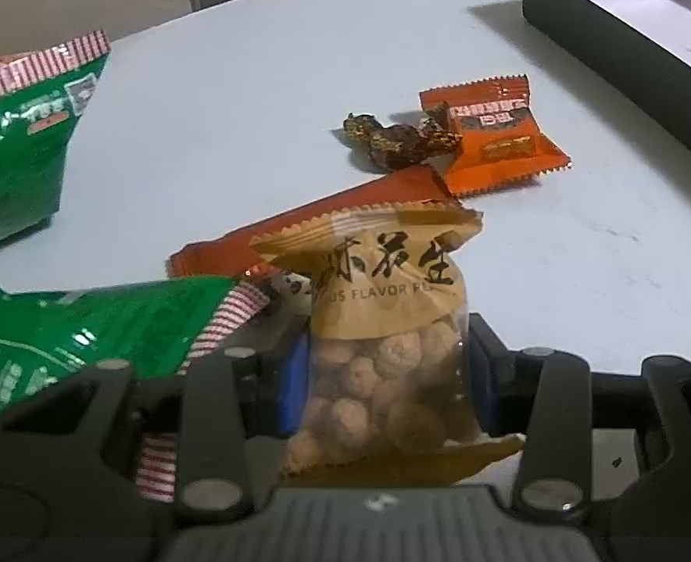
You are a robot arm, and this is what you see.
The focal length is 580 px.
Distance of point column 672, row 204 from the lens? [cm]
About 22.6 cm

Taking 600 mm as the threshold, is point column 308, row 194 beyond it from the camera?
No

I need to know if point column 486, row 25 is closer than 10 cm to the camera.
No

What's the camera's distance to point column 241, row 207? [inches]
About 9.9 in

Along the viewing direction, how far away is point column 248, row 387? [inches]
About 4.0 in

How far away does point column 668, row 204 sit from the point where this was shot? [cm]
About 22.6 cm

